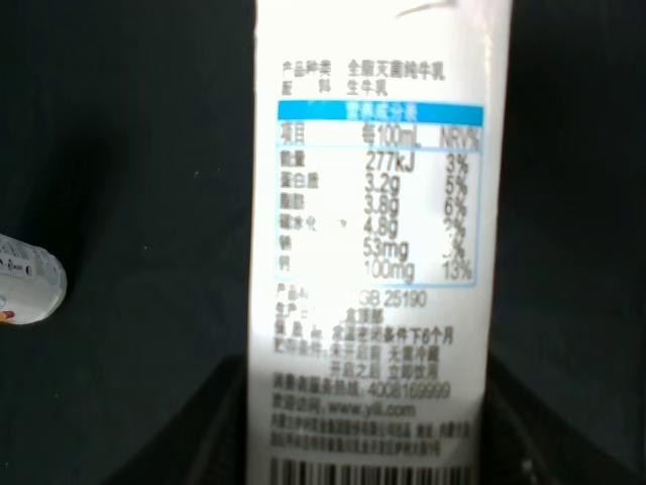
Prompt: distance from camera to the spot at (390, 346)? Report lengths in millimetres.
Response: about 85 millimetres

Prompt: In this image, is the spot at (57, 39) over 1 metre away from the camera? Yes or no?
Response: no

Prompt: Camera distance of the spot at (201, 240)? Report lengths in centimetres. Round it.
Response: about 39 centimetres

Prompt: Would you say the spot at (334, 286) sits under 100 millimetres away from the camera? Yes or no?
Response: yes

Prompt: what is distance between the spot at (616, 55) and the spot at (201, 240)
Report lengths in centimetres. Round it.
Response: about 29 centimetres

